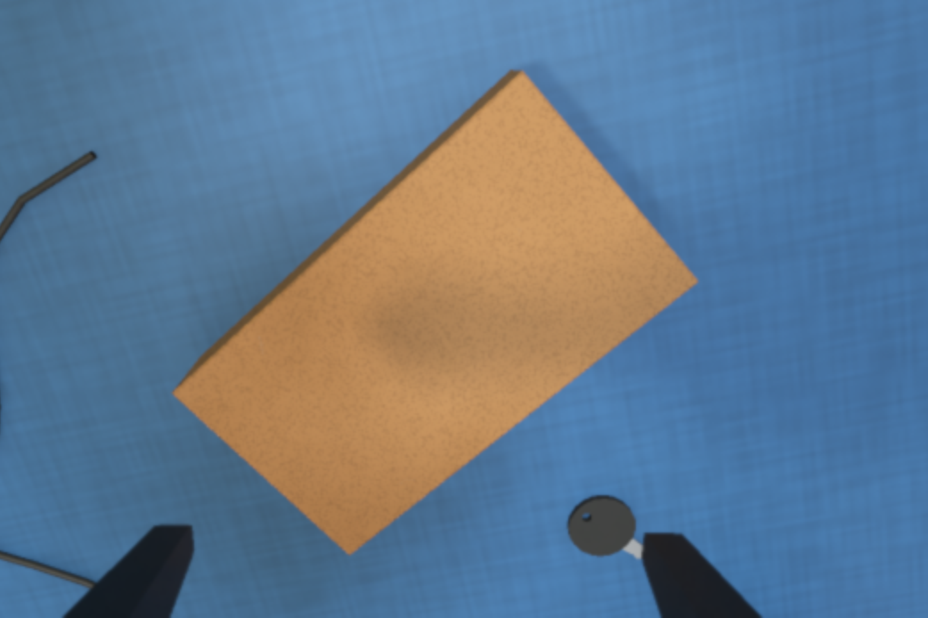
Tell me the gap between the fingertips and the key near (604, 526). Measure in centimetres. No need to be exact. 19 cm.
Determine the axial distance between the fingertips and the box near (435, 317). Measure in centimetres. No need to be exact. 12 cm.
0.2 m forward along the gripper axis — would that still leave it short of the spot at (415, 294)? No.
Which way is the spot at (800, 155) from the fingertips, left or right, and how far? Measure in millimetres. Right 135 mm.
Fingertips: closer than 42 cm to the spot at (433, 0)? Yes.
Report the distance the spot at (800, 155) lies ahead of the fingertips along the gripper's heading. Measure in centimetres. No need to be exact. 15 cm.
